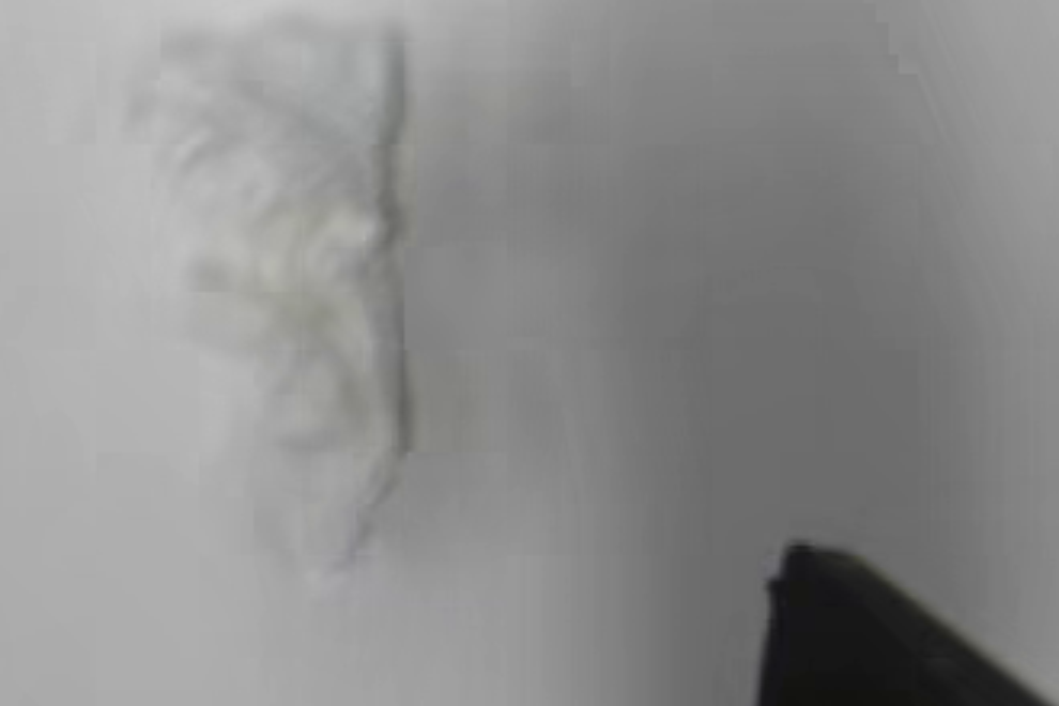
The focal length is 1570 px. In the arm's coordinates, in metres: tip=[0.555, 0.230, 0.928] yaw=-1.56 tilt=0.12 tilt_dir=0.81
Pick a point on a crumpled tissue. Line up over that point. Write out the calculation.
Crumpled tissue: at (287, 277)
Going straight down, the gripper lands at: (398, 202)
Offset right in the image ≈ -0.018 m
Offset up in the image ≈ -0.014 m
Image right, in the arm's axes = (cos(yaw), sin(yaw)) = (cos(-1.56), sin(-1.56)) = (0.011, -1.000)
Image up, in the arm's axes = (-sin(yaw), cos(yaw)) = (1.000, 0.011)
Move = offset right × image right + offset up × image up = -0.018 × (0.011, -1.000) + (-0.014) × (1.000, 0.011) = (-0.014, 0.018) m
New position = tip + move = (0.555, 0.230) + (-0.014, 0.018) = (0.541, 0.248) m
Length of the move = √((-0.014)² + 0.018²) = 0.023 m
Already lined up (within 0.02 m)? 0.023 ≥ 0.02, so no
